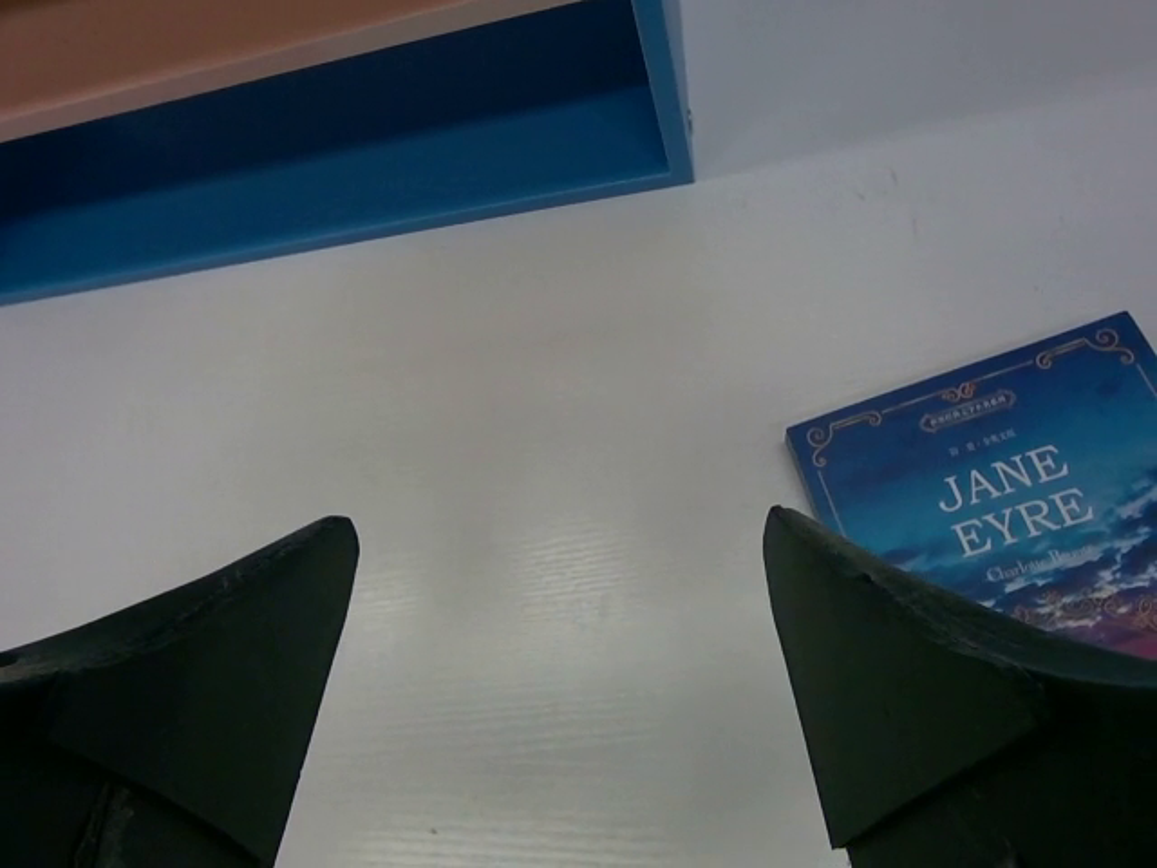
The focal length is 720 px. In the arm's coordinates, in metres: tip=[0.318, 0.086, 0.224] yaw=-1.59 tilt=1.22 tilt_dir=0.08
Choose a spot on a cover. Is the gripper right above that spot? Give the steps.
Cover: at (998, 478)
Where the gripper would land: (684, 614)
Error right in the image ≈ 0.133 m
Error up in the image ≈ 0.046 m
Image right, in the arm's axes = (cos(yaw), sin(yaw)) = (cos(-1.59), sin(-1.59)) = (-0.019, -1.000)
Image up, in the arm's axes = (-sin(yaw), cos(yaw)) = (1.000, -0.019)
Move = error right × image right + error up × image up = 0.133 × (-0.019, -1.000) + 0.046 × (1.000, -0.019) = (0.043, -0.134) m
Target = tip + move = (0.318, 0.086) + (0.043, -0.134) = (0.361, -0.048) m
Distance to move = √(0.043² + (-0.134)²) = 0.141 m
Lined up (within 0.02 m)? 0.141 ≥ 0.02, so no
